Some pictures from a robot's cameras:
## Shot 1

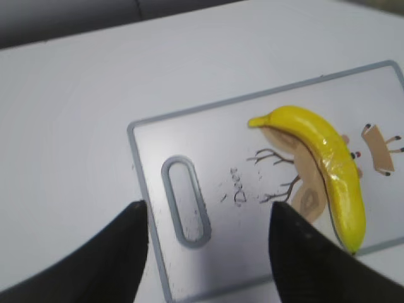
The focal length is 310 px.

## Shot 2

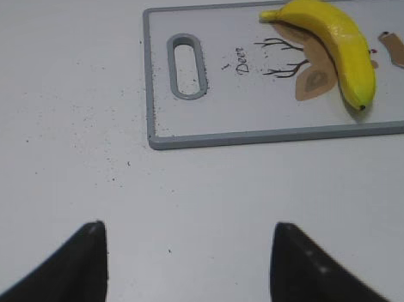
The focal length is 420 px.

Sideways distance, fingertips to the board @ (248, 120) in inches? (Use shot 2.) Right by 2.6 inches.
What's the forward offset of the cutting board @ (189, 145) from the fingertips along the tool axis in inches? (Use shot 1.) 10.0 inches.
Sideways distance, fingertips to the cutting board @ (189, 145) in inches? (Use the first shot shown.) Left by 0.8 inches.
